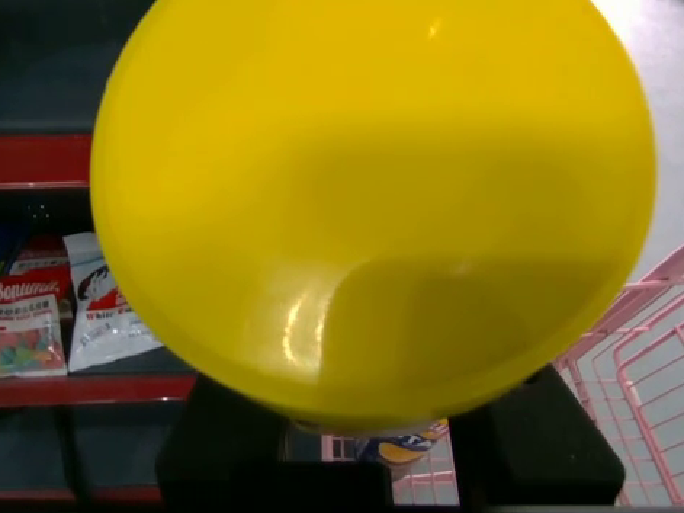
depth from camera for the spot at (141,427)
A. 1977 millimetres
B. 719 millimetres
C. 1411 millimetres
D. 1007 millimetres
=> D
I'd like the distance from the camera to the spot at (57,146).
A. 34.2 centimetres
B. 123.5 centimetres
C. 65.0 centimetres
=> A
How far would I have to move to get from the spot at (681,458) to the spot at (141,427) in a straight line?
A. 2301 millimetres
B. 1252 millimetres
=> B
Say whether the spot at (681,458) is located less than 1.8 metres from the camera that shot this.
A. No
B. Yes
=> B
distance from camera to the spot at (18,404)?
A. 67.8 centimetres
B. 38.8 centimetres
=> A
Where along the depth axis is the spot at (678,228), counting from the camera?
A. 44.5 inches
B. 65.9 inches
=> B
